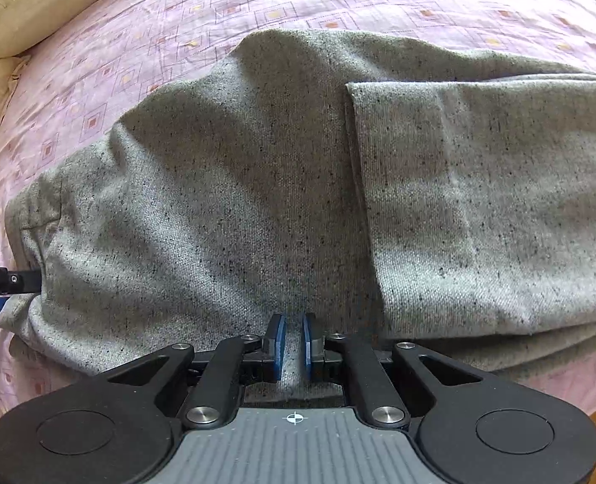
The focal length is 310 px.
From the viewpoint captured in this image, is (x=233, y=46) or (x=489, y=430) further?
(x=233, y=46)

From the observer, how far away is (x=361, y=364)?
3.05 inches

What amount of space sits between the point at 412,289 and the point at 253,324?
7.6cm

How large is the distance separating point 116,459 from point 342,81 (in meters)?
0.184

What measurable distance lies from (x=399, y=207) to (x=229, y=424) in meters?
0.117

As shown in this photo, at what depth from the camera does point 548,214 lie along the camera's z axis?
12.7 cm

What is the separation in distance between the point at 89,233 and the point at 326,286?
159 millimetres

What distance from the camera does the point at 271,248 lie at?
155mm

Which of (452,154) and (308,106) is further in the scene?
(308,106)

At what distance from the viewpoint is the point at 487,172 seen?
0.459ft

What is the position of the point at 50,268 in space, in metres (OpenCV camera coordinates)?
(-0.181, 0.017, 0.174)

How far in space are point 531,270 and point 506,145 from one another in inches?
2.75

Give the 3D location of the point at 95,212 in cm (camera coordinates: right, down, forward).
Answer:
(-13.7, -2.1, 17.9)

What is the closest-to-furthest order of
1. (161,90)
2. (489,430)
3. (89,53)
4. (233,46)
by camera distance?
(489,430) < (161,90) < (233,46) < (89,53)

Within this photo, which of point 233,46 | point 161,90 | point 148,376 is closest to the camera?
point 148,376

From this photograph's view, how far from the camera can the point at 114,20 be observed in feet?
1.089

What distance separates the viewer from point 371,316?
0.138 metres

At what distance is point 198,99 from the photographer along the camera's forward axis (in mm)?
172

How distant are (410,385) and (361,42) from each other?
0.600 ft

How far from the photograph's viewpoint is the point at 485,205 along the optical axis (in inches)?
5.37

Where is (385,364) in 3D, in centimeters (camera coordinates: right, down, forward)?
(2.5, 3.5, 8.2)

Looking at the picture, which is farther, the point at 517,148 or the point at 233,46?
the point at 233,46

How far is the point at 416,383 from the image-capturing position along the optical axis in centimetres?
6.7
